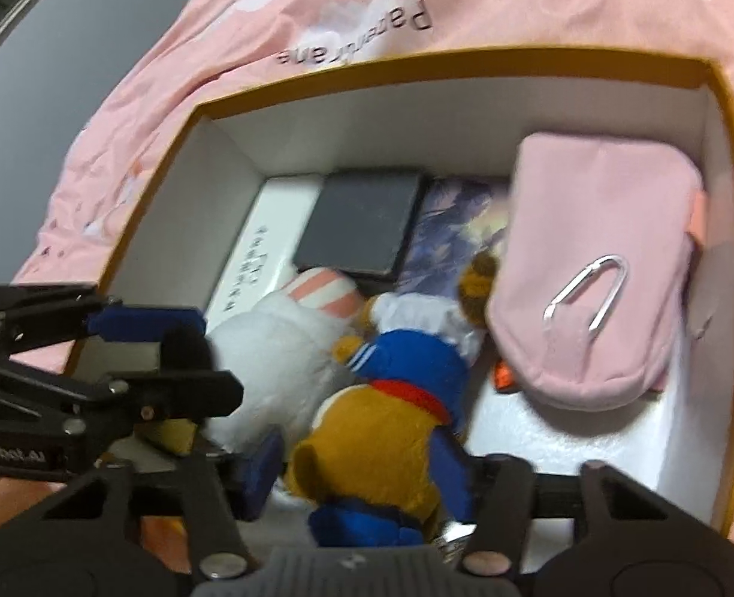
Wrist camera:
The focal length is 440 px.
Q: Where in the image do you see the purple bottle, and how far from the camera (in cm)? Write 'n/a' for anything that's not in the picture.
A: n/a
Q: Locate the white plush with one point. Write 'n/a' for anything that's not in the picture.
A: (x=269, y=369)
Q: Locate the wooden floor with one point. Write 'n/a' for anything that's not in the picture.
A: n/a
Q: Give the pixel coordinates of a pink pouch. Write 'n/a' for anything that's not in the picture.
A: (x=592, y=279)
